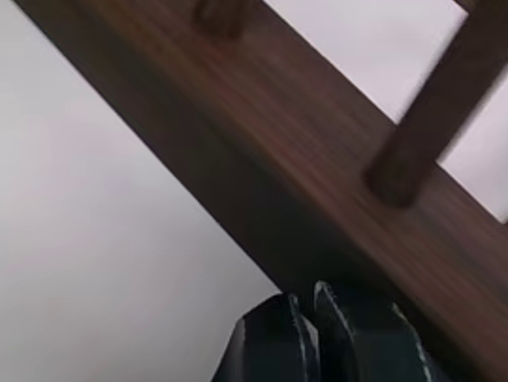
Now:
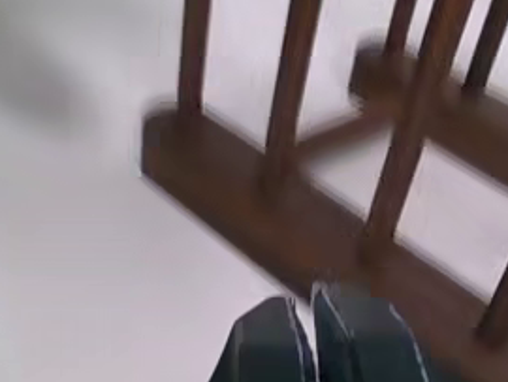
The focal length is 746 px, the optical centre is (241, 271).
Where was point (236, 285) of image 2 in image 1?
out of view
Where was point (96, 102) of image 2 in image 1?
out of view
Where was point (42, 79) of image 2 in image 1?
out of view
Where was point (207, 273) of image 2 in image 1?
out of view
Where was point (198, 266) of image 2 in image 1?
out of view
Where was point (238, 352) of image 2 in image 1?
on the gripper
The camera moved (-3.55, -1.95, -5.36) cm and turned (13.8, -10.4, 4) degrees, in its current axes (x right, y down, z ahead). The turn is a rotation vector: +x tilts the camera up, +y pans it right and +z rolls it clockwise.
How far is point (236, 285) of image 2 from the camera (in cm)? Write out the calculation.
Same point in image 1: out of view, so can't triangulate
Depth by eye ≈ 19.5 cm
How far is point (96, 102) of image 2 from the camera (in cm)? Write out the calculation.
Same point in image 1: out of view, so can't triangulate
Depth by eye ≈ 25.2 cm
